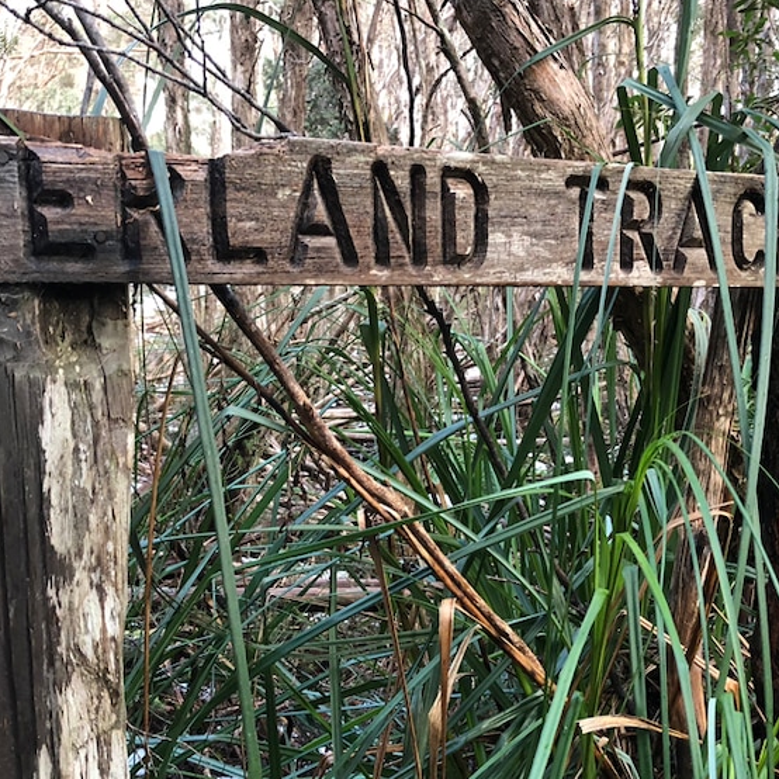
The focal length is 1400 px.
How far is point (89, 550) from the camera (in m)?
0.949
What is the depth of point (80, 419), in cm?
94.6
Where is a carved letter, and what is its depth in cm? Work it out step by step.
Location: (311, 217)
Endpoints: (315, 156), (345, 265)
Size in the image = √((345 − 315)² + (265 − 156)²) = 113 px
True size ≈ 8.0 cm
Depth = focal length × true size / size in the image = 1400 × 8.0 / 113 = 99.1 cm
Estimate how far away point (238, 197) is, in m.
0.967
